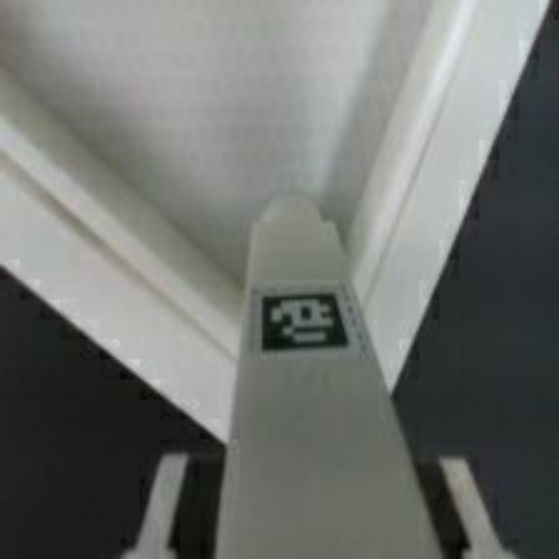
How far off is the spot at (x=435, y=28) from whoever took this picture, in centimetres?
15.2 centimetres.
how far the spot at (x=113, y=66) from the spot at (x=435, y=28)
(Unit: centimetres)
Around 13.0 centimetres.
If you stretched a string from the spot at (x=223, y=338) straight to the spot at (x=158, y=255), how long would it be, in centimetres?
That's roughly 3.2 centimetres.
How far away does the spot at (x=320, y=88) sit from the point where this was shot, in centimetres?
Depth: 16.8 centimetres.
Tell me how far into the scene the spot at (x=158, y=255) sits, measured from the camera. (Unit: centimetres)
15.7 centimetres, roughly.
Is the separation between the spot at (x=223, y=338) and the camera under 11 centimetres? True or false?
False.
